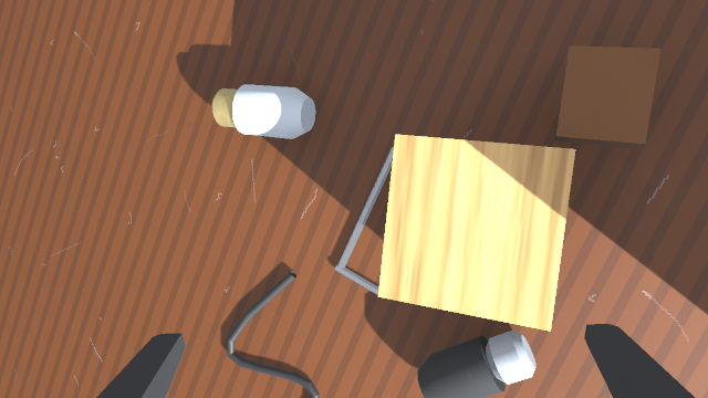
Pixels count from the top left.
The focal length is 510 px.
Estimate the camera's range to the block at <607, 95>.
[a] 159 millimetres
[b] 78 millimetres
[a] 159 millimetres
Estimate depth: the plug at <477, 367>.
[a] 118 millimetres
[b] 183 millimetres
[b] 183 millimetres
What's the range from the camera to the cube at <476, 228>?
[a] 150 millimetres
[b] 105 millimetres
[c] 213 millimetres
[a] 150 millimetres
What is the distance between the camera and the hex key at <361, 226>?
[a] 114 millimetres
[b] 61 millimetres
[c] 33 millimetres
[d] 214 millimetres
[d] 214 millimetres
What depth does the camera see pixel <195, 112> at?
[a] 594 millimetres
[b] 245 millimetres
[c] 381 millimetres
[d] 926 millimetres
[b] 245 millimetres
